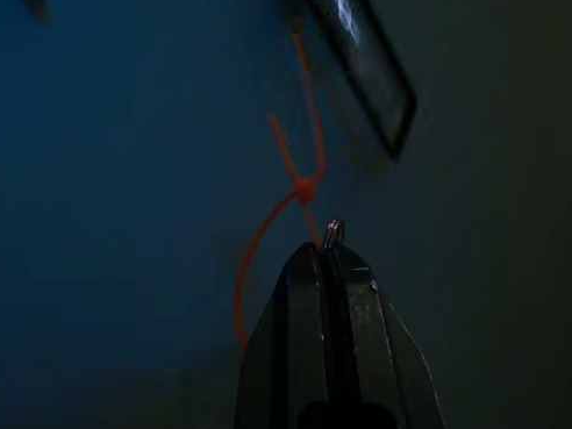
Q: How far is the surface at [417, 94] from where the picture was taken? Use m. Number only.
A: 0.264
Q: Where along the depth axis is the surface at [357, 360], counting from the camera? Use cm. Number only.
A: 7.2
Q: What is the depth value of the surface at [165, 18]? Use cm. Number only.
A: 16.9
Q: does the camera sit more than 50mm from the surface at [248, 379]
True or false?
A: true
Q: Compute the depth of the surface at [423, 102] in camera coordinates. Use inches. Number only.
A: 10.6
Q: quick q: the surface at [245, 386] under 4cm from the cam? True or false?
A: false
